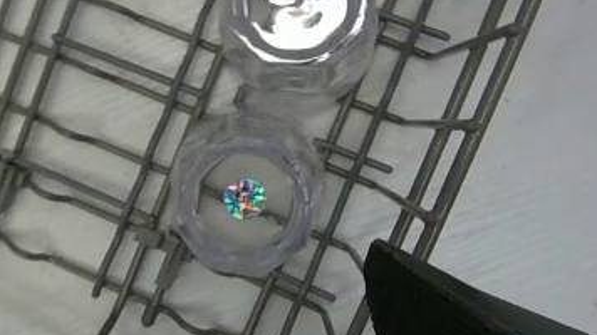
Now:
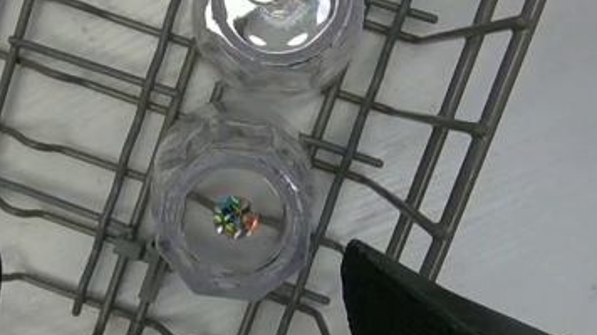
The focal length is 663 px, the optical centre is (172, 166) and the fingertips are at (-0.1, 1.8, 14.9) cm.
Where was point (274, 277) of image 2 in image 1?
[276, 257]
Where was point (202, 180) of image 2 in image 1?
[217, 164]
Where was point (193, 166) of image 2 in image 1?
[210, 153]
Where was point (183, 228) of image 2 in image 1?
[198, 211]
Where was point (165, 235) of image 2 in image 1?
[180, 216]
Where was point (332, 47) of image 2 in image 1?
[344, 48]
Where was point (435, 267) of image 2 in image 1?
[425, 253]
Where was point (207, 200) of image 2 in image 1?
[221, 187]
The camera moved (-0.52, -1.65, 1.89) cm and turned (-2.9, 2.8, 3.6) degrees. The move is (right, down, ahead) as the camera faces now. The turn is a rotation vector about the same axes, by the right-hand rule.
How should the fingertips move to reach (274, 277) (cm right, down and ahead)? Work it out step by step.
Match in image 1: (276, 257)
Lens distortion: small
Without the rotation = (276, 257) rotated by (2.9, -2.8, -3.6) degrees = (247, 217)
Shift in y = 217 − 277 = -60 px
Pixels from centre = 217 − 166 = 51 px
Depth = (focal length × move down − pixels from centre × move ahead) / shift = (663 × (-1.65) − 51 × 1.89) / (-60) = (-1093.95 − 96.39) / (-60) = -1190.34 / (-60) = 19.8 cm
Right of the camera = (x − centre x) × depth / focal length = (274 − 172) × 19.8 / 663 = 3.0 cm
Down from the camera = (y − centre y) × depth / focal length = (277 − 166) × 19.8 / 663 = 3.3 cm
Offset = (right, down, depth) − fingertips = (3.0, 3.3, 19.8) − (-0.1, 1.8, 14.9) = (3.1, 1.5, 4.9) cm
Would the fingertips close on that exact spot? no
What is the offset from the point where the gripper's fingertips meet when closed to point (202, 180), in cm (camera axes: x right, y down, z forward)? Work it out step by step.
Match in image 1: (217, 164)
Lens distortion: small
Without the rotation = (217, 164) rotated by (2.9, -2.8, -3.6) degrees = (183, 129)
Shift in y = 129 − 180 = -51 px
Pixels from centre = 129 − 166 = -37 px
Depth = (focal length × move down − pixels from centre × move ahead) / shift = (663 × (-1.65) − (-37) × 1.89) / (-51) = (-1093.95 − (-69.93)) / (-51) = -1024.02 / (-51) = 20.1 cm
Right of the camera = (x − centre x) × depth / focal length = (202 − 172) × 20.1 / 663 = 0.9 cm
Down from the camera = (y − centre y) × depth / focal length = (180 − 166) × 20.1 / 663 = 0.4 cm
Offset = (right, down, depth) − fingertips = (0.9, 0.4, 20.1) − (-0.1, 1.8, 14.9) = (1.0, -1.4, 5.2) cm
Would the fingertips close on that exact spot? no
